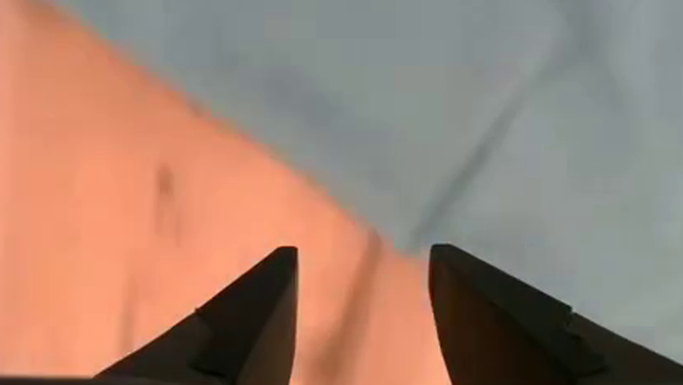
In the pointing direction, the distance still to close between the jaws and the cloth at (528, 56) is 101 mm.
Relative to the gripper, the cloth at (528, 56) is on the right.
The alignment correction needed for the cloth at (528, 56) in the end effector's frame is 66 mm right and 33 mm up.
